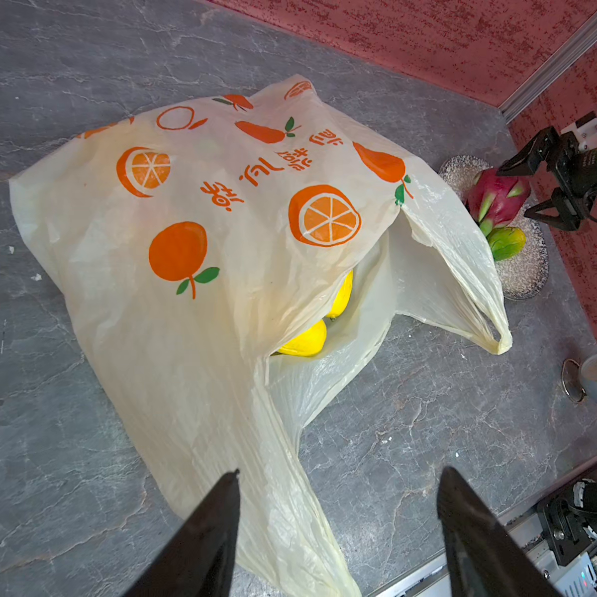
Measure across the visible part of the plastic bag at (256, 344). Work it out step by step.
Actual size ≈ 34.4 cm
Endpoints: (121, 418), (475, 225)
Size in pixels = √((475 − 121)² + (418 − 225)²) = 403 px
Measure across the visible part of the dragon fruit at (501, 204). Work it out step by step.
Actual size ≈ 8.0 cm
Endpoints: (474, 187), (517, 214)
Size in pixels = √((517 − 474)² + (214 − 187)²) = 51 px
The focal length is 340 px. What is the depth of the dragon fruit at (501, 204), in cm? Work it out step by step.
Distance = focal length × actual size / size in pixels = 340 × 8.0 / 51 = 53.3 cm
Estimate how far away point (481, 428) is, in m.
0.450
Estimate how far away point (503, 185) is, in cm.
52.6
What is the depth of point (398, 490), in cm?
36.5
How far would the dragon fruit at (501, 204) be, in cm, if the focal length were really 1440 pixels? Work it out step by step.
Distance = focal length × actual size / size in pixels = 1440 × 8.0 / 51 = 225.9 cm
